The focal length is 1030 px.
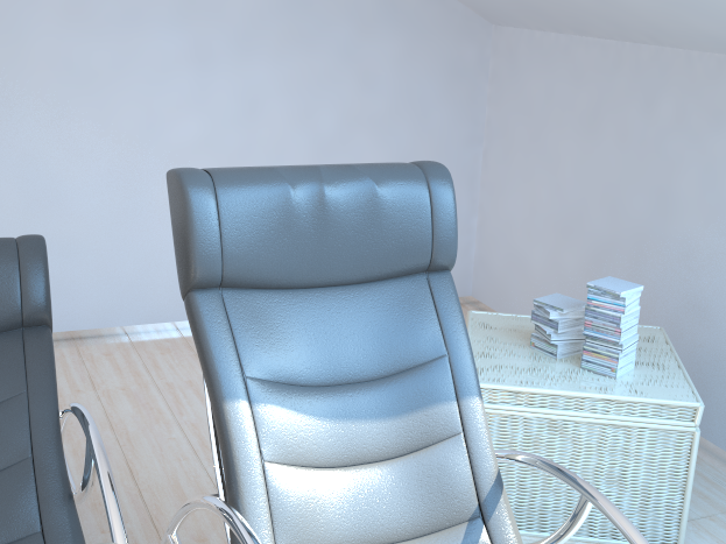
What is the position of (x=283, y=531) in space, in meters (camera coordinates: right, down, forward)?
(-0.18, 0.58, 2.32)

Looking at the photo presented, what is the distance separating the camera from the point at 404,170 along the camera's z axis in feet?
8.83

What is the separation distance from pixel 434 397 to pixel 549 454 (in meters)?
0.88

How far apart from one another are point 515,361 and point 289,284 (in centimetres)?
114

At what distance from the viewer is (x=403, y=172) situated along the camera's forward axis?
8.81ft

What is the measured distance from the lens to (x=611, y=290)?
328 centimetres

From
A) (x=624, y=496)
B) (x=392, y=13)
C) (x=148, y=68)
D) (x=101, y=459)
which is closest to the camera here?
(x=101, y=459)

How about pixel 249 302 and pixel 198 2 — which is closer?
pixel 249 302

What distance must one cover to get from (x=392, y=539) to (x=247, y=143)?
2.87 meters

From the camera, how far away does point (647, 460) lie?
3243 millimetres

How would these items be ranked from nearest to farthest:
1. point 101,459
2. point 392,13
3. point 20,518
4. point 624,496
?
point 101,459
point 20,518
point 624,496
point 392,13

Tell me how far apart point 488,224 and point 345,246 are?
9.66ft

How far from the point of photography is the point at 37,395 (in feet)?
8.90

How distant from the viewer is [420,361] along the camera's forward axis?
8.53ft

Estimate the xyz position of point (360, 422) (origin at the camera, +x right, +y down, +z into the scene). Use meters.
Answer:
(-0.01, 0.36, 2.50)

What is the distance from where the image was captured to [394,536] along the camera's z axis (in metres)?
2.44

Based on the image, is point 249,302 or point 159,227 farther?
point 159,227

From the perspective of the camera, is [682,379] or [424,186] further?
[682,379]

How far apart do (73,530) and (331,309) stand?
82cm

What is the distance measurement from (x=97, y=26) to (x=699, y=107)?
2.56 meters

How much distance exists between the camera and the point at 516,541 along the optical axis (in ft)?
8.14

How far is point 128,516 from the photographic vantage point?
3353 mm

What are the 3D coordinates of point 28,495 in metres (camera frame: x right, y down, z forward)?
(-0.82, 0.55, 2.53)
